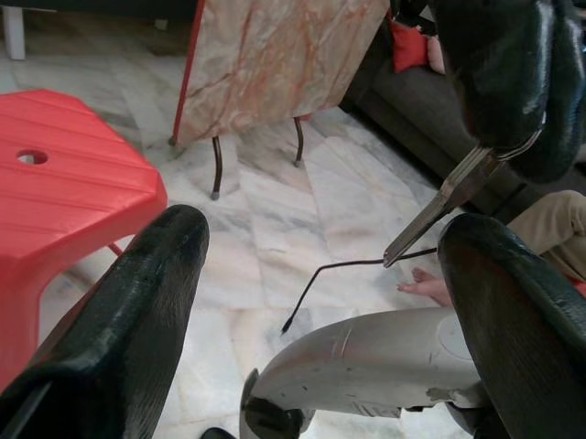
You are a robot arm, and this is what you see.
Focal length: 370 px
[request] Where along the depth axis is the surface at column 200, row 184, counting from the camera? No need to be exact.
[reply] About 1.13 m
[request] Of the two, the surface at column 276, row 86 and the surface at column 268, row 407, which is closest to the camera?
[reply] The surface at column 268, row 407
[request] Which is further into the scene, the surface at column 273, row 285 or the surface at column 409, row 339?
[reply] The surface at column 273, row 285
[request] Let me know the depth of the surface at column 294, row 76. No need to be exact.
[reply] About 1.05 m
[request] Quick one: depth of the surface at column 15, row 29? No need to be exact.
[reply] About 0.97 m
